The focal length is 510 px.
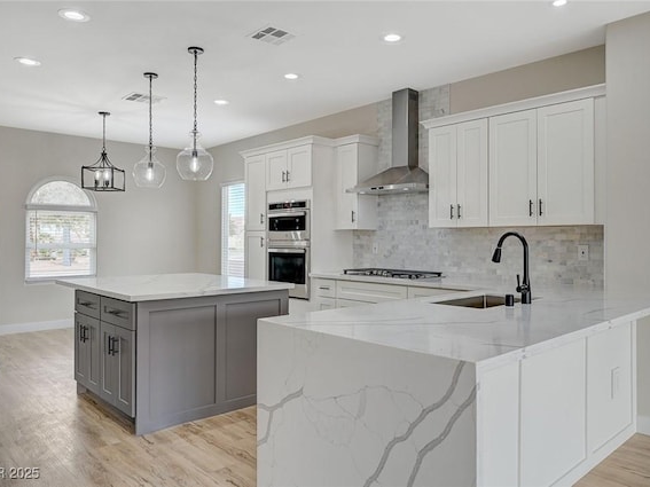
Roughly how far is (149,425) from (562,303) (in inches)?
102

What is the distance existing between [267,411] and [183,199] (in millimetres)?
6761

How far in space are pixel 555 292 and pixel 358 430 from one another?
192 centimetres

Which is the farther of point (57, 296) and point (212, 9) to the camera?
point (57, 296)

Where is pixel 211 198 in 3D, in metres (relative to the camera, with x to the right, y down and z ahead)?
(-1.79, -0.71, 8.15)

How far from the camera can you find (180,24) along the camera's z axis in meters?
3.53

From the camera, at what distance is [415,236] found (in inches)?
200

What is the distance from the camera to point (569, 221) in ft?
11.7

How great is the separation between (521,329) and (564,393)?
340mm

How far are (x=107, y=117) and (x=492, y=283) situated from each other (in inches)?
189

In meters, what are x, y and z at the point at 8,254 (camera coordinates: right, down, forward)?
(-4.05, 0.15, 6.70)

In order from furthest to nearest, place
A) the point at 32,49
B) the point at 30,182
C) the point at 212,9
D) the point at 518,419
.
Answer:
the point at 30,182 > the point at 32,49 > the point at 212,9 > the point at 518,419

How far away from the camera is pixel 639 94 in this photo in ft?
10.6

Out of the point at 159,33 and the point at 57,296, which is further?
the point at 57,296

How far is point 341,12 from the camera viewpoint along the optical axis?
3.29 metres

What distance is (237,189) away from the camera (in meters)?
7.72

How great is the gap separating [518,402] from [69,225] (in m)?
7.02

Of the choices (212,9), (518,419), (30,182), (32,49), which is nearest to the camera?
(518,419)

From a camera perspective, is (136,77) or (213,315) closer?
(213,315)

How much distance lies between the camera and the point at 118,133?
7053mm

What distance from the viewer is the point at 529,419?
5.42 ft

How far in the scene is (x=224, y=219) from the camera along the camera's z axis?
311 inches

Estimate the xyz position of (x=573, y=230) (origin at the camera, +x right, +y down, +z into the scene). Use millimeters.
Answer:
(1928, -98, 3904)
